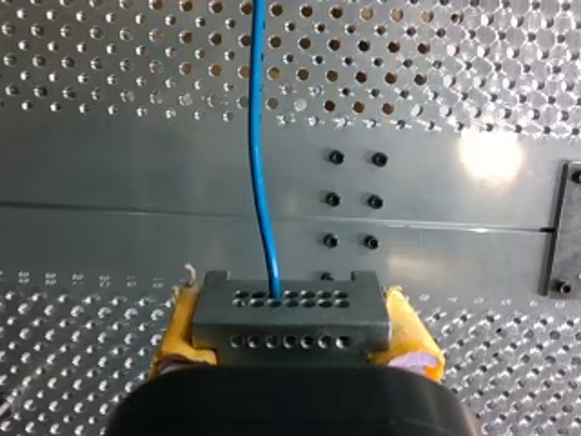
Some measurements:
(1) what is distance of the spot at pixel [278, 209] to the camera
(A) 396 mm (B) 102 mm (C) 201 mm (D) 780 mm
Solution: A
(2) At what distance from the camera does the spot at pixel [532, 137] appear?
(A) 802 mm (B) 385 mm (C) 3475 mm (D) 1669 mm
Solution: B
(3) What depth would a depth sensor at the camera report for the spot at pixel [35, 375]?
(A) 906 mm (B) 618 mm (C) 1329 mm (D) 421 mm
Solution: D
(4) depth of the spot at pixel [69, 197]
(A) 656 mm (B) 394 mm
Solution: B
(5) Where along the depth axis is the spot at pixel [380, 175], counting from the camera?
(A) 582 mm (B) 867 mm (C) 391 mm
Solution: C
